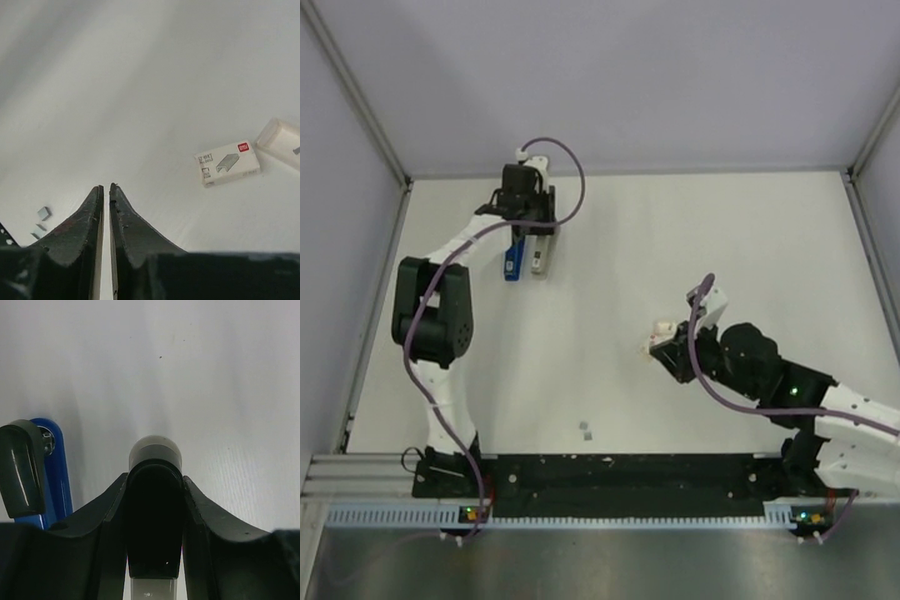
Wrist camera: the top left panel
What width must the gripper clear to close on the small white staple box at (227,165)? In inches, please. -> around 1.3 inches
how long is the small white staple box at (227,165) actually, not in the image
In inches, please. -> around 2.0 inches
